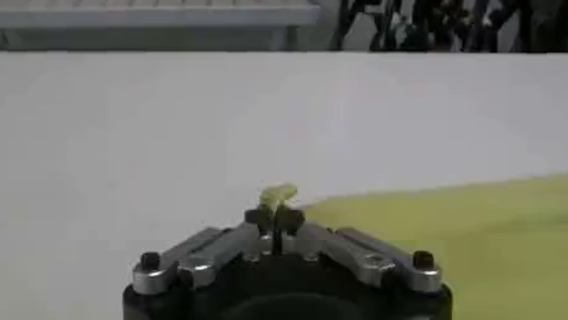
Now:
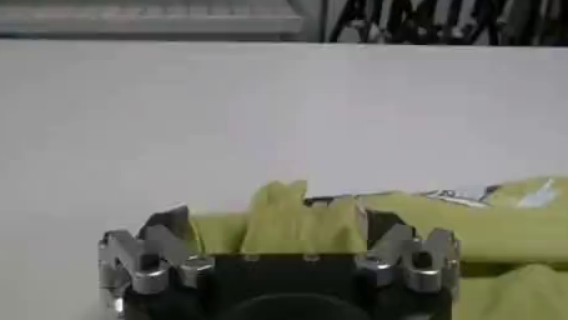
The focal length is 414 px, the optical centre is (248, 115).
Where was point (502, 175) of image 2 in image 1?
out of view
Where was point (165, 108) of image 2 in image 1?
[157, 167]
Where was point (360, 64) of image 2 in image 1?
[409, 84]
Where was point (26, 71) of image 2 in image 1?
out of view
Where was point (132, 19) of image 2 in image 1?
[120, 11]
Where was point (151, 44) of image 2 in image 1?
[140, 56]
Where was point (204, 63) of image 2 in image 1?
[208, 85]
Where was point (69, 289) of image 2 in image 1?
out of view
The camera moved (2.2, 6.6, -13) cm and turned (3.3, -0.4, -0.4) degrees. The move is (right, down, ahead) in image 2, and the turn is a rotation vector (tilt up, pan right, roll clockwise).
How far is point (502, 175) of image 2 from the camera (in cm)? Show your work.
Match in image 1: out of view, so can't triangulate
Depth ≈ 34.7 cm
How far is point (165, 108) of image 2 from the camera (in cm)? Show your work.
Match in image 1: (157, 167)
Lens distortion: small
Without the rotation = (157, 167) rotated by (-3.3, 0.4, 0.4) degrees = (159, 191)
Disparity in y = 191 − 108 = 83 px
Pixels from centre = 191 − 115 = 76 px
Depth = (focal length × move down − pixels from centre × move ahead) ÷ disparity = (414 × 6.6 − 76 × (-13)) ÷ 83 = (2732.4 − (-988)) ÷ 83 = 3720.4 ÷ 83 = 44.8 cm
